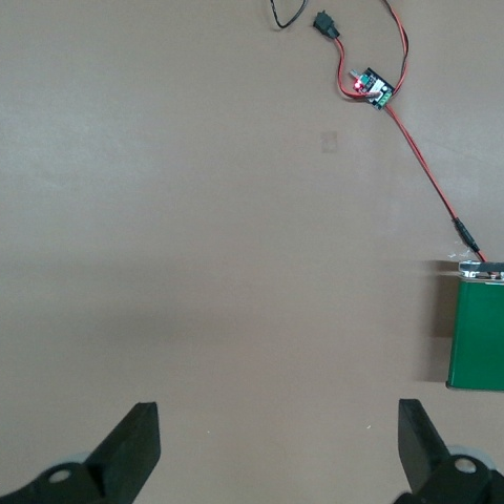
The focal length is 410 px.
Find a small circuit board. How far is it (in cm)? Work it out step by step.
Position in the image: (370, 83)
Edges: (352, 70), (387, 100)
Size in the image = sqrt((387 - 352)^2 + (100 - 70)^2) = 46 px
Real size: about 6.4 cm
Distance from the camera = focal length * real size / size in the image = 410 * 6.4 / 46 = 57.0 cm
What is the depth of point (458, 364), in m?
0.553
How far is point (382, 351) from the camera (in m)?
0.619
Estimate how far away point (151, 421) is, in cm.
14.4
